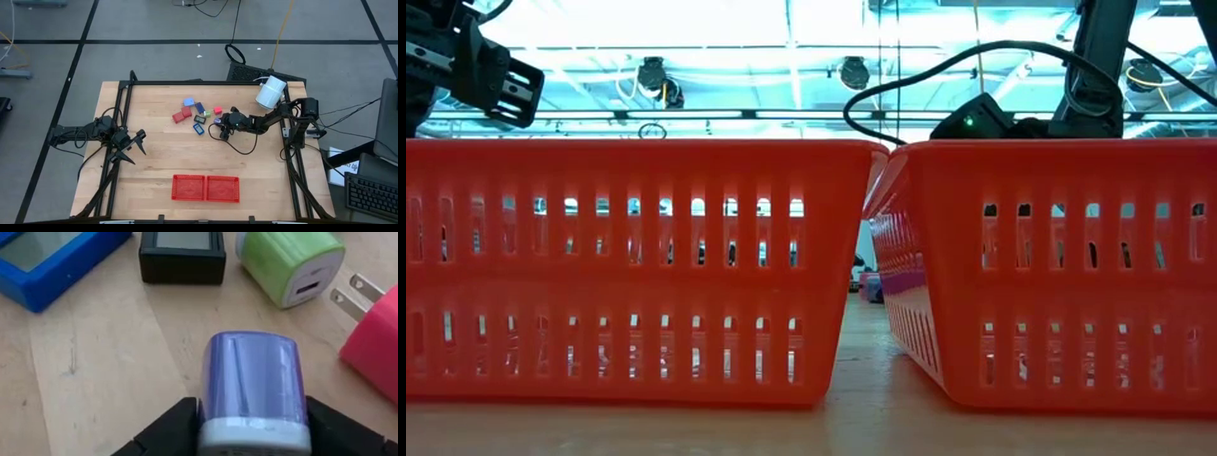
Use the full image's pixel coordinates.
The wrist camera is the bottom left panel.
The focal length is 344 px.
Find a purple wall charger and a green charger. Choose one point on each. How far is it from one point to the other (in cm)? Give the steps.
Purple wall charger: at (255, 398), depth ≈ 8.9 cm
Green charger: at (288, 250), depth ≈ 12.4 cm
Difference across the image ≈ 5.1 cm
Depth difference = 12.4 - 8.9 = 3.5 cm
Straight-line distance = sqrt(difference across the image^2 + depth difference^2) = sqrt(5.1^2 + 3.5^2) = 6.2 cm
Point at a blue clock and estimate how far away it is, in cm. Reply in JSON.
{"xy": [46, 239], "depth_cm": 13.8}
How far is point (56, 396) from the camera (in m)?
0.115
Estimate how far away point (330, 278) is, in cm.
13.9
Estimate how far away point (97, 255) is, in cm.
14.6
